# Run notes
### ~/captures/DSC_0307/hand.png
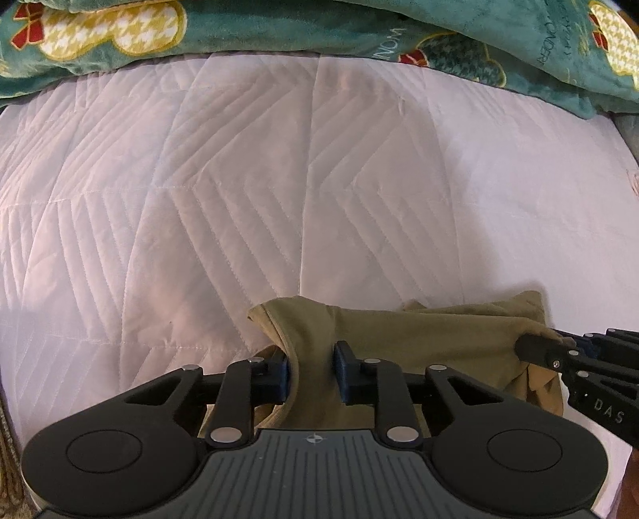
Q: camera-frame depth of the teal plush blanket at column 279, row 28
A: around 23 cm
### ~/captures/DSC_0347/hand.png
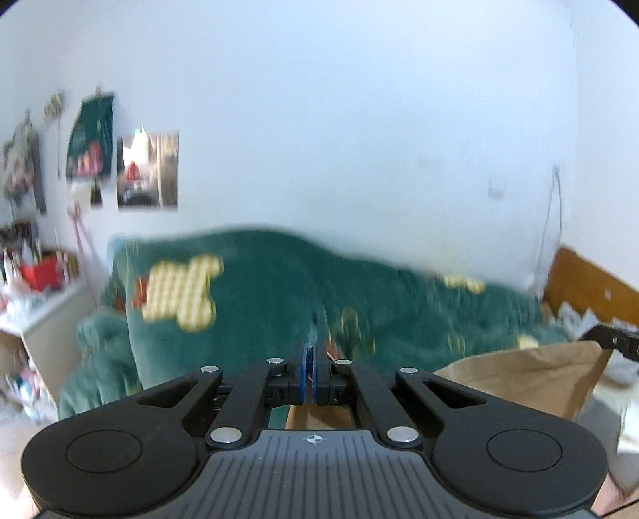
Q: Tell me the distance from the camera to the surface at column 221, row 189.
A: around 102 cm
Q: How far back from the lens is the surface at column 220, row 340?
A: around 59 cm
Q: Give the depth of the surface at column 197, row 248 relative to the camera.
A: around 81 cm
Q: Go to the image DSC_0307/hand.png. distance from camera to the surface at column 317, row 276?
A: around 21 cm
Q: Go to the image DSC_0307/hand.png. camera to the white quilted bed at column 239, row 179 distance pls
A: around 22 cm
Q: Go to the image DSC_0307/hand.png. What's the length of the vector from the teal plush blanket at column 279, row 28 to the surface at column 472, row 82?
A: around 27 cm
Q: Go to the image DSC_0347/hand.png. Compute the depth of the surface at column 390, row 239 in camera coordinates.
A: around 109 cm
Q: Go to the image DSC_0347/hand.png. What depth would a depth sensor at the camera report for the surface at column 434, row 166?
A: around 98 cm
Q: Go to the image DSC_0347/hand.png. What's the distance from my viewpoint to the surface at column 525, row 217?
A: around 105 cm
